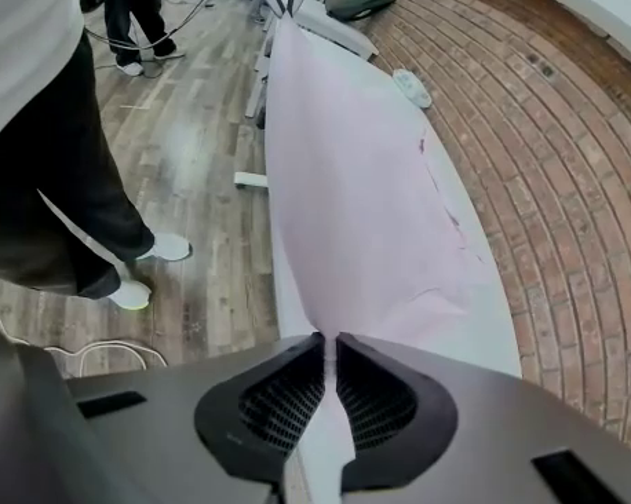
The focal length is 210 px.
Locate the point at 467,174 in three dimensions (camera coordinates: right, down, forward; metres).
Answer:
(0.495, -0.248, 0.549)

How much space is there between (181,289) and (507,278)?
1165mm

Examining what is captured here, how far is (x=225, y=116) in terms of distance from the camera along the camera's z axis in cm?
115.6

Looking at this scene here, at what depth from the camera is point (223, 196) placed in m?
1.02

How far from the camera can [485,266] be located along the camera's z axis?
429mm

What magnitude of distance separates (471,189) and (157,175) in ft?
4.49

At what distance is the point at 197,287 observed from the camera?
0.84 meters

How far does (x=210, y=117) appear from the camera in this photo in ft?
3.63

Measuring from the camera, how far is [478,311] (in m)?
0.35

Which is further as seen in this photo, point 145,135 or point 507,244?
point 145,135

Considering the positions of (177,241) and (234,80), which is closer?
(177,241)

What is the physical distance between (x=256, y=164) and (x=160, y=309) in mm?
902

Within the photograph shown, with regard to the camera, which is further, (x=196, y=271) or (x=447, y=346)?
(x=196, y=271)

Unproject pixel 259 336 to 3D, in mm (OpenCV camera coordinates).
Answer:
(-247, 375, 885)

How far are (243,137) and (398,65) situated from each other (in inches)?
38.84

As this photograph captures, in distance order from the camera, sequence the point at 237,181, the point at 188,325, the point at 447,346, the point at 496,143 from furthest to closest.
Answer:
the point at 237,181, the point at 188,325, the point at 496,143, the point at 447,346

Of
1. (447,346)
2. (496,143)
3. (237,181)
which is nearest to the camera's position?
(447,346)

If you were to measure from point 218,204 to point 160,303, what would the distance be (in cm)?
53.4

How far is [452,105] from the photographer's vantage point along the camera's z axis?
559 mm

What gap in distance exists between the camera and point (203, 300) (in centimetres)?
83.7

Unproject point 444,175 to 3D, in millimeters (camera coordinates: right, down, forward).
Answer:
(356, -209, 491)

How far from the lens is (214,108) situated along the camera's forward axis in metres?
1.14

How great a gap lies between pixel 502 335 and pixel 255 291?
2.998 feet
